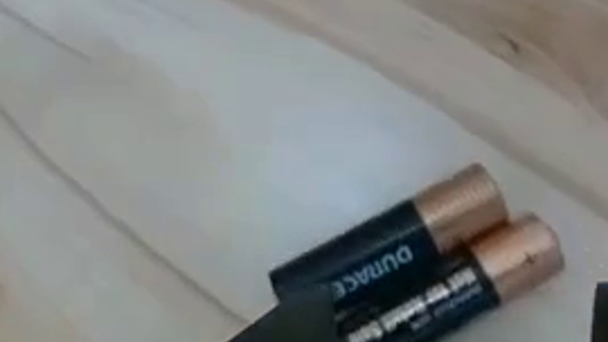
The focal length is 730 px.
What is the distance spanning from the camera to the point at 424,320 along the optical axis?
0.450 feet

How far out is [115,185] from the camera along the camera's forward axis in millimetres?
166

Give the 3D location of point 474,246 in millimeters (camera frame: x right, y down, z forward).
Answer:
(34, 15, 141)

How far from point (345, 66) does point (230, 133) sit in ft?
0.10

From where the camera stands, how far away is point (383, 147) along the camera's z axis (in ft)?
0.52

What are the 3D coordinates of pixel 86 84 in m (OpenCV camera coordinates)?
(-0.049, -0.020, 0.173)

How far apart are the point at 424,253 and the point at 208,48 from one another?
0.07m

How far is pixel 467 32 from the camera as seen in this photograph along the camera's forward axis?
0.16 meters

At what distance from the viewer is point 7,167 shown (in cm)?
17.1

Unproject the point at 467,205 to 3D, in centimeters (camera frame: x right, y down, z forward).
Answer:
(3.3, 0.7, 14.4)

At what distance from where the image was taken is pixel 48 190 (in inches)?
6.62

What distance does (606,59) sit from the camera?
0.507 feet

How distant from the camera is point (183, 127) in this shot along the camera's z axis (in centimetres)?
16.7

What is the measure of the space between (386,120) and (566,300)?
0.05 m

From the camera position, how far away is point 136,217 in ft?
0.54

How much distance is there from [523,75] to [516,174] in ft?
0.07

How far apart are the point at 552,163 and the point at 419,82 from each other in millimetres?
34
